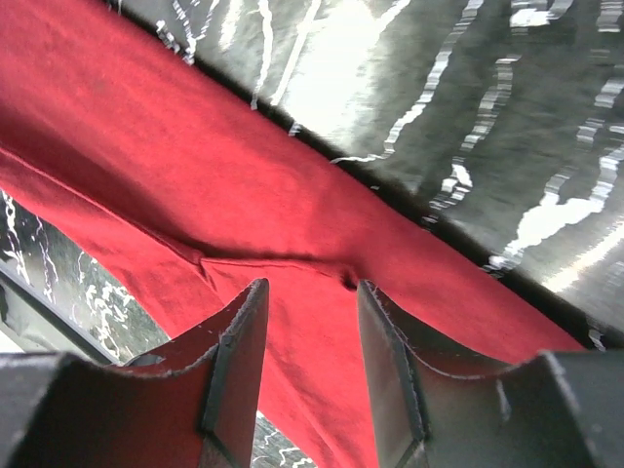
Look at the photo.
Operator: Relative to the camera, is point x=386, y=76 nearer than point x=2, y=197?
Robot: Yes
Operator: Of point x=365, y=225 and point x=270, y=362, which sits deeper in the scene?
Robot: Point x=270, y=362
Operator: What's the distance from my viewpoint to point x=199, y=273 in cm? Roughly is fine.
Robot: 23 centimeters
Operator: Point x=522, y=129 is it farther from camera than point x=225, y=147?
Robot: No
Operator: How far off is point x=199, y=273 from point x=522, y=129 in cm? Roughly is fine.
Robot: 18 centimeters
